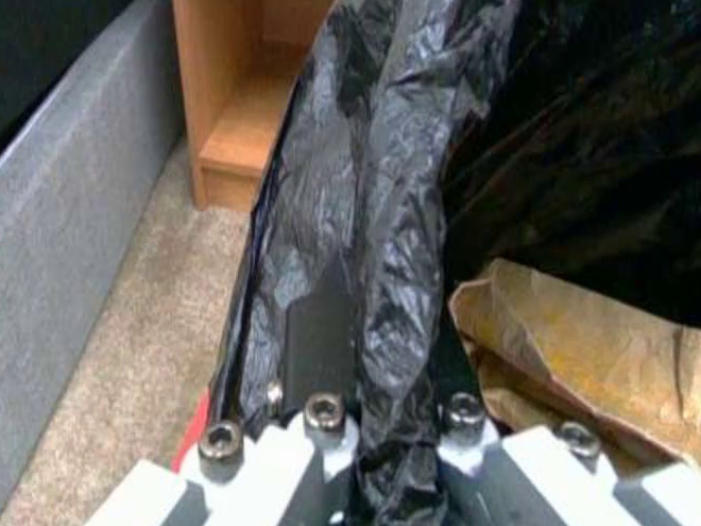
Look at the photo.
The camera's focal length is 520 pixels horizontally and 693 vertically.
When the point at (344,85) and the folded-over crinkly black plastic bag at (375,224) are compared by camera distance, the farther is the point at (344,85).
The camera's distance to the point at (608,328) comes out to 0.240 meters.
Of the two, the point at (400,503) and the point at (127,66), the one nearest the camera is the point at (400,503).
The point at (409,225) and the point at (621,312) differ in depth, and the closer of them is the point at (409,225).
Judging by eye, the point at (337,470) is 0.089 meters from the camera.
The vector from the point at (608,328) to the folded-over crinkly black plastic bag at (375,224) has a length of 0.180 meters.
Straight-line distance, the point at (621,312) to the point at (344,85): 0.170 meters.
